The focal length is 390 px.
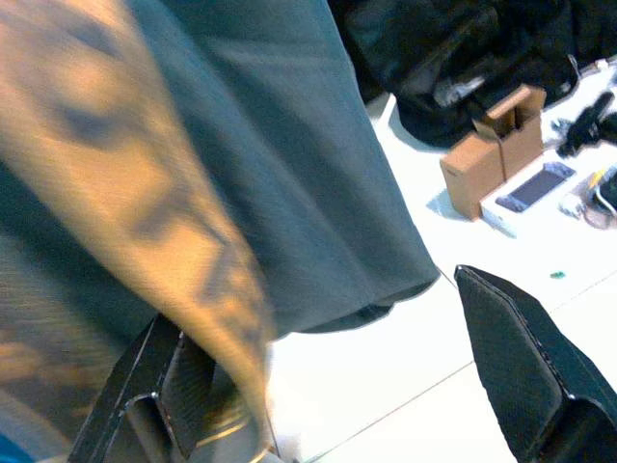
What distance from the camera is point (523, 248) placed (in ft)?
2.998

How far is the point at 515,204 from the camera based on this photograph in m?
0.933

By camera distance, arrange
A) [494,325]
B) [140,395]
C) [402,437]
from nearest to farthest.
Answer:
[140,395], [494,325], [402,437]

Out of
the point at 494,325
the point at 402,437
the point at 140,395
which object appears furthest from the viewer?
the point at 402,437

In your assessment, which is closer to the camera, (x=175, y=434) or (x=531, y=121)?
(x=175, y=434)

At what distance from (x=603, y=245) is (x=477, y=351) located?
952 millimetres

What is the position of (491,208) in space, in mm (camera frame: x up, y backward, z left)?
(45, -966, -457)

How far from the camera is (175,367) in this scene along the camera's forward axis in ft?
0.243

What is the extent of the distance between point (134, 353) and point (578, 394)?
3.21 inches

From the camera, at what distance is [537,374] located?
2.95 inches

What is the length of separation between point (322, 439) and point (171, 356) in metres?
0.913

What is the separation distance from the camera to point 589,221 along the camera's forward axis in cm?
88.2

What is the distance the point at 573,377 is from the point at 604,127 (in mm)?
1167

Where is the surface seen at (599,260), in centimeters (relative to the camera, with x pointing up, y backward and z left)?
(-7.3, -83.0, -62.5)

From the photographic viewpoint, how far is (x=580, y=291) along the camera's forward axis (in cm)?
81.2

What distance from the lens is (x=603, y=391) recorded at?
6.7 cm

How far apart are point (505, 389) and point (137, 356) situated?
0.080m

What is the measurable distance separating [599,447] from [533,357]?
24mm

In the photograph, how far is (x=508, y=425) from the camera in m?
0.087

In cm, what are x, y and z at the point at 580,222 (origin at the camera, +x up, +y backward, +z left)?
(1.1, -89.0, -62.8)

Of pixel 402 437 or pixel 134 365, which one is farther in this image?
pixel 402 437

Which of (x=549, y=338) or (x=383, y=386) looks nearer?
(x=549, y=338)

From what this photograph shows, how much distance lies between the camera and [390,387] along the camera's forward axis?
2.869 ft
